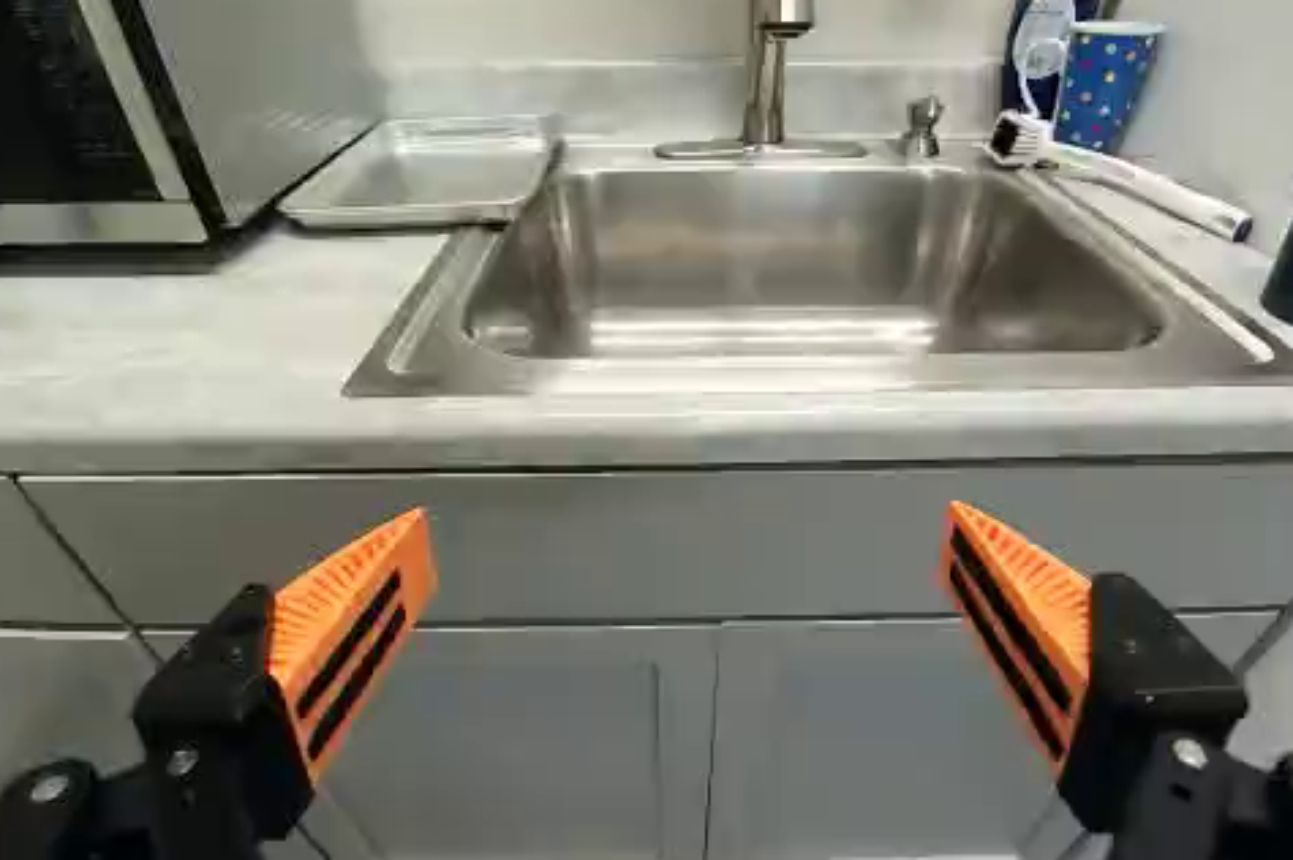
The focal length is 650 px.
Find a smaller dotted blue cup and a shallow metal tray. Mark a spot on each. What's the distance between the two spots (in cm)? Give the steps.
Smaller dotted blue cup: pixel (1111, 55), depth ≈ 67.7 cm
Shallow metal tray: pixel (447, 170), depth ≈ 78.7 cm
Offset in the image plane ≈ 73.9 cm
Depth offset = 78.7 − 67.7 = 11.0 cm
Straight-line distance = √(offset in the image plane² + depth offset²) = √(73.9² + 11.0²) = 74.7 cm
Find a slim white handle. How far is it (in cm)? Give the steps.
Position in the image: (1160, 191)
Opposite edges: (1055, 145), (1249, 231)
Apparent size = √((1249 − 1055)² + (231 − 145)²) = 212 px
Actual size ≈ 21.0 cm
Distance from the camera = focal length × actual size / apparent size = 650 × 21.0 / 212 = 64.4 cm
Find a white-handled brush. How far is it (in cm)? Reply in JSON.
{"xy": [1022, 142], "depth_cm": 72.1}
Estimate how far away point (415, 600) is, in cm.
17.5
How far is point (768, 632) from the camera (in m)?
0.507
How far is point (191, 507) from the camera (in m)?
0.413
